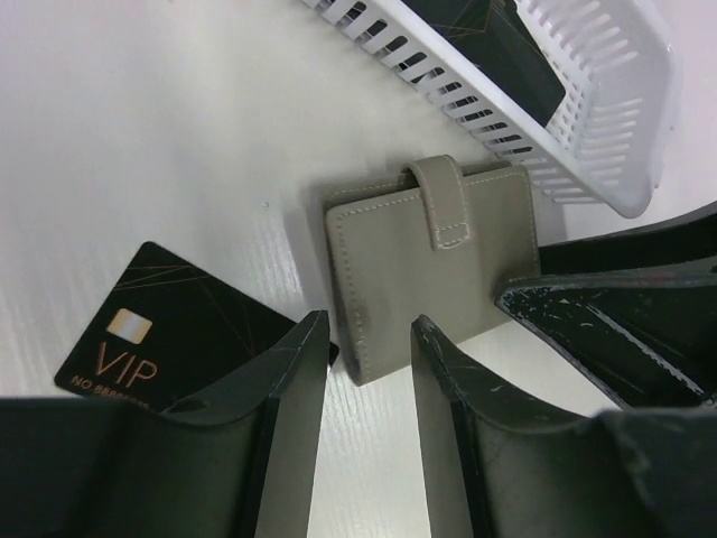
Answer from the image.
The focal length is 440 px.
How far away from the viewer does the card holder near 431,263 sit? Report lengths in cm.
17.9
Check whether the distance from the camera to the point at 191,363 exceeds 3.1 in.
Yes
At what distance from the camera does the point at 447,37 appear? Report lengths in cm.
19.1
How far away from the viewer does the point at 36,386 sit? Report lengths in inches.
5.2
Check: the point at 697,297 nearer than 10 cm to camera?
No
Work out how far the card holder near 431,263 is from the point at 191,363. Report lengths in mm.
99
